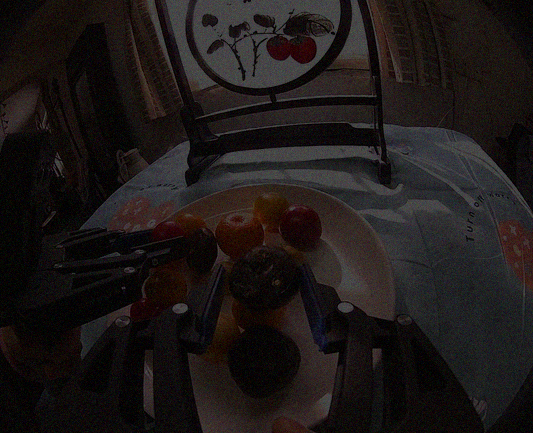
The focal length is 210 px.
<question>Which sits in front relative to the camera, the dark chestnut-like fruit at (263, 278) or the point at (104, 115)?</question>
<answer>the dark chestnut-like fruit at (263, 278)</answer>
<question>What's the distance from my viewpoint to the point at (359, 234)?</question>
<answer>approximately 6.3 inches</answer>
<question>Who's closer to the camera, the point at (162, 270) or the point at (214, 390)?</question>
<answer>the point at (214, 390)</answer>
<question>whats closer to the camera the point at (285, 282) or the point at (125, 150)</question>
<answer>the point at (285, 282)</answer>
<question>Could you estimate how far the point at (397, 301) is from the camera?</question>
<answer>approximately 5.0 inches</answer>
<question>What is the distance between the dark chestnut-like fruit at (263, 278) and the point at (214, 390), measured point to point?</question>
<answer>approximately 3.8 inches</answer>
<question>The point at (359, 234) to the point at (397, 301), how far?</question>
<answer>approximately 2.6 inches</answer>
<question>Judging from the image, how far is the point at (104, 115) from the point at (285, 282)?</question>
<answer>approximately 63.0 inches</answer>
